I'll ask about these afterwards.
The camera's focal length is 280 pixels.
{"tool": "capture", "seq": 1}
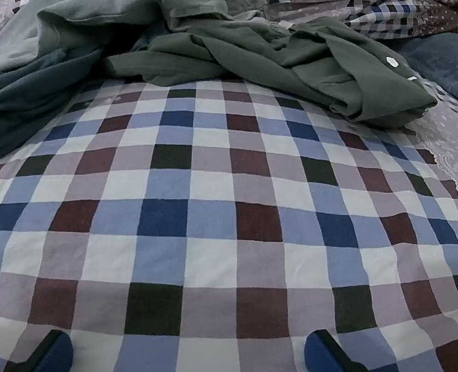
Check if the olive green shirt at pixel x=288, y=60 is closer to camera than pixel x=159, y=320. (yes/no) No
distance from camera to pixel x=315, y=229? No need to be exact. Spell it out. One hundred fifty-two millimetres
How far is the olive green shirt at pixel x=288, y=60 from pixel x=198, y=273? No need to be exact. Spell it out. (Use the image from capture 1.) Two hundred twenty-seven millimetres
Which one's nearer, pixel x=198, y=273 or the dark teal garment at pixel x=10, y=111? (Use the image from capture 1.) Pixel x=198, y=273
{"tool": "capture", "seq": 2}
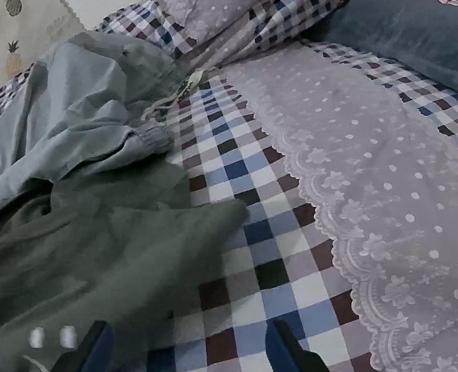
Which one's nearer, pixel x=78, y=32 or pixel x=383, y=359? Pixel x=383, y=359
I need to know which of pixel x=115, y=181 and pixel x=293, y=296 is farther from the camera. Pixel x=115, y=181
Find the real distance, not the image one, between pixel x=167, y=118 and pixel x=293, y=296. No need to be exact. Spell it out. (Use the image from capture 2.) Four hundred twenty-four millimetres
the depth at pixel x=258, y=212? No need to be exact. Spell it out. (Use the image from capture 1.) One hundred fifty-three millimetres
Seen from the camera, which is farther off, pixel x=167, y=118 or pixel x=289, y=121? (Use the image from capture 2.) Pixel x=167, y=118
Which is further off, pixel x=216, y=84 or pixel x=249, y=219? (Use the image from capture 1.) Pixel x=216, y=84
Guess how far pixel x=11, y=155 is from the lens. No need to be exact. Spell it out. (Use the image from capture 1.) One hundred eighty-three millimetres
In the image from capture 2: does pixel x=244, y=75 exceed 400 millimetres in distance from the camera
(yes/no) Yes
